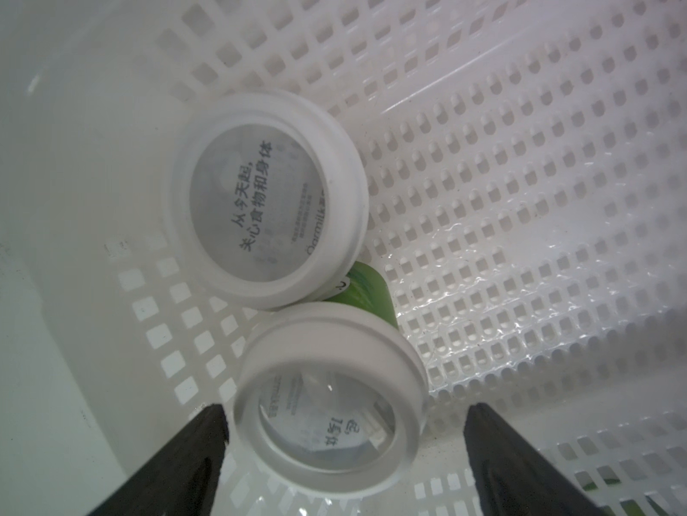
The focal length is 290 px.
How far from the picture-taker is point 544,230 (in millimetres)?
152

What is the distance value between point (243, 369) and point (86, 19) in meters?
0.10

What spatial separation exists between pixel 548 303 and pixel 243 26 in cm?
18.3

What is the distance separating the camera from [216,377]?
10.9 cm

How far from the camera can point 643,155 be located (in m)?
0.14

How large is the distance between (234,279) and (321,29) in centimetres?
8.7

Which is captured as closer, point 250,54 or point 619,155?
point 250,54

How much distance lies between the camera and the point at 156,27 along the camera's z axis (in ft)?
0.26

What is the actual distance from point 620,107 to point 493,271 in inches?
3.69

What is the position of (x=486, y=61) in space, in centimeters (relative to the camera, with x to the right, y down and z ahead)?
(7.1, -9.1, 14.1)

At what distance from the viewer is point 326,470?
0.11 m

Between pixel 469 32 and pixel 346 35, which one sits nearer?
pixel 346 35

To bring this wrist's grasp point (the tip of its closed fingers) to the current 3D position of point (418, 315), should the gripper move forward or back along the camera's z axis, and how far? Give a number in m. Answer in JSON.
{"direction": "forward", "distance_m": 0.075}

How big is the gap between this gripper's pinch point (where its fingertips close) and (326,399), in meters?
0.01

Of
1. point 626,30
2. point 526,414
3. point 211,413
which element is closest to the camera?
point 211,413

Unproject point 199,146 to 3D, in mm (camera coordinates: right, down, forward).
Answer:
(-46, -33, 92)

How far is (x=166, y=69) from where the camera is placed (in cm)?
8.8

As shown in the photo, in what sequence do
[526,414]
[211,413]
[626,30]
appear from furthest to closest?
[526,414] → [626,30] → [211,413]

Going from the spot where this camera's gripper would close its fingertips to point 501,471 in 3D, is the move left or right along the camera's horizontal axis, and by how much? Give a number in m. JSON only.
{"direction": "right", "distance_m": 0.040}

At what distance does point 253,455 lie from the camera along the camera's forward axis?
0.346 ft

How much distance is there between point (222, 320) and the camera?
4.64 inches

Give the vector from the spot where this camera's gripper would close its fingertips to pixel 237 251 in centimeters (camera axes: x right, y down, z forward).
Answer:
(-3.7, -5.1, 0.2)

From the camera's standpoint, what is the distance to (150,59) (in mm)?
84

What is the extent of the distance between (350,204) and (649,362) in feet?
0.62

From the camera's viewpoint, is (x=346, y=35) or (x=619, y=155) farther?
(x=619, y=155)

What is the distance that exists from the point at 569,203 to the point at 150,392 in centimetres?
19.8

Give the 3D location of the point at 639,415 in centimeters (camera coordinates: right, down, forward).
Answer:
(16.0, 7.9, 15.4)
